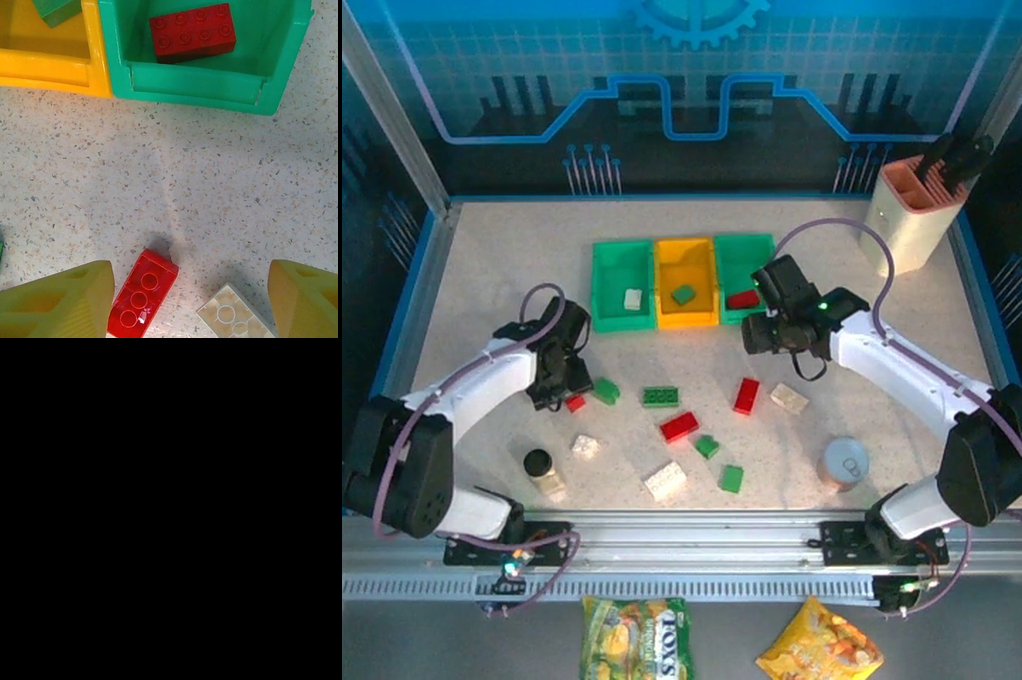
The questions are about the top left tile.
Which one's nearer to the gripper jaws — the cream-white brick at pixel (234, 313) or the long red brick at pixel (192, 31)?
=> the cream-white brick
